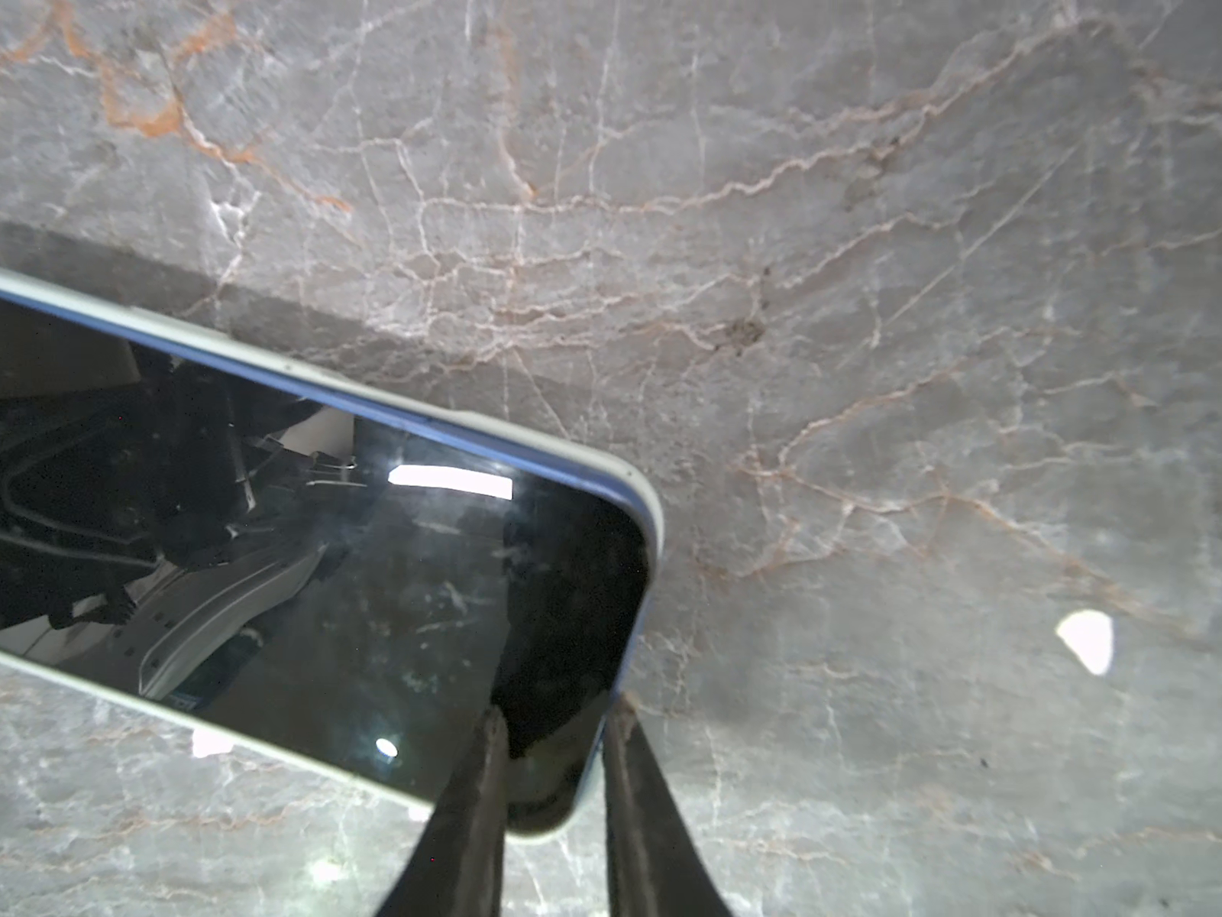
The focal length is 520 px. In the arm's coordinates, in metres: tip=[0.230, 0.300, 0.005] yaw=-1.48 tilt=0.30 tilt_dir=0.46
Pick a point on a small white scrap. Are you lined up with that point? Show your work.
Small white scrap: pixel (1085, 639)
Where the gripper would land: (548, 717)
Offset right in the image ≈ 0.098 m
Offset up in the image ≈ 0.016 m
Image right, in the arm's axes = (cos(yaw), sin(yaw)) = (cos(-1.48), sin(-1.48)) = (0.091, -0.996)
Image up, in the arm's axes = (-sin(yaw), cos(yaw)) = (0.996, 0.091)
Move = offset right * image right + offset up * image up = 0.098 * (0.091, -0.996) + 0.016 * (0.996, 0.091) = (0.025, -0.096) m
New position = tip + move = (0.230, 0.300) + (0.025, -0.096) = (0.255, 0.204) m
Length of the move = sqrt(0.025^2 + (-0.096)^2) = 0.099 m
Lined up (within 0.02 m)? 0.099 >= 0.02, so no
